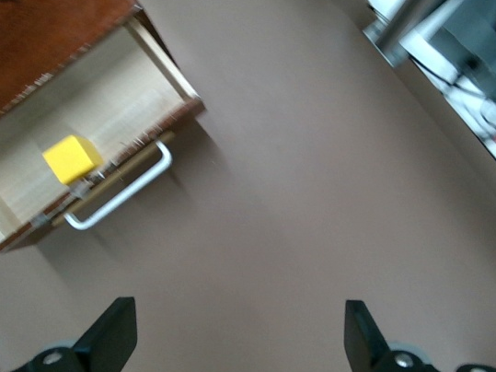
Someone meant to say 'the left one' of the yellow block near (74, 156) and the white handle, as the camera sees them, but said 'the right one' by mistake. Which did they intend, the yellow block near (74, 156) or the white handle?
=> the yellow block
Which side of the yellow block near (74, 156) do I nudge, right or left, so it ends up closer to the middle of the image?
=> left
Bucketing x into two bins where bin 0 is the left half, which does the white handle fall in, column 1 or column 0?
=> column 0
